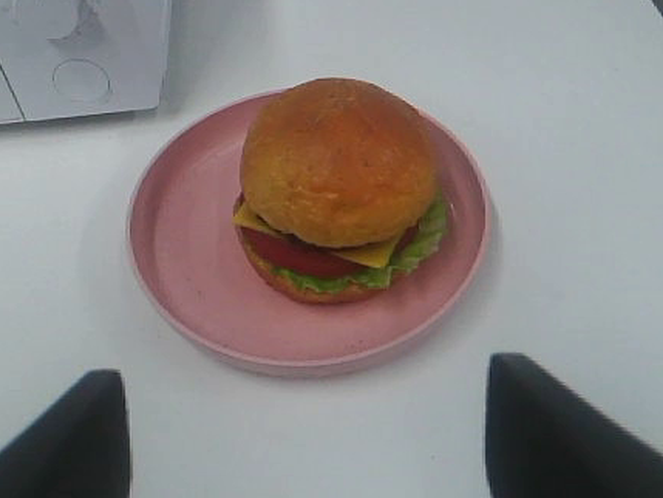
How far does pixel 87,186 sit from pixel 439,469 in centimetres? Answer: 28.4
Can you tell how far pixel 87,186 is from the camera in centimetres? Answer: 49.6
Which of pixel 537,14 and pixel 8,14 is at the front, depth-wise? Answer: pixel 8,14
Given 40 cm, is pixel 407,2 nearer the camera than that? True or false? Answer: False.
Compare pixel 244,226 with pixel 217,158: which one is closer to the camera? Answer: pixel 244,226
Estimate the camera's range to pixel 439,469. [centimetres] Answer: 36.6
